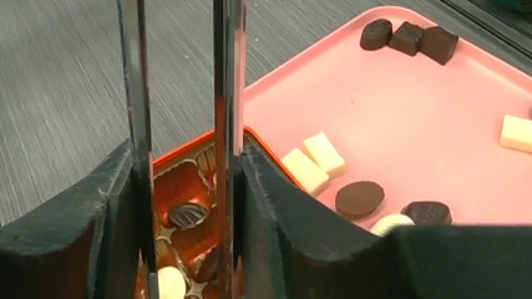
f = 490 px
Would the pink tray near <415, 123> be cut away before the middle if you cropped the photo bit by bit from its left side? No
For a narrow frame that holds only half the photo, right or left, which half should go in so the part of the pink tray near <415, 123> is included? Right
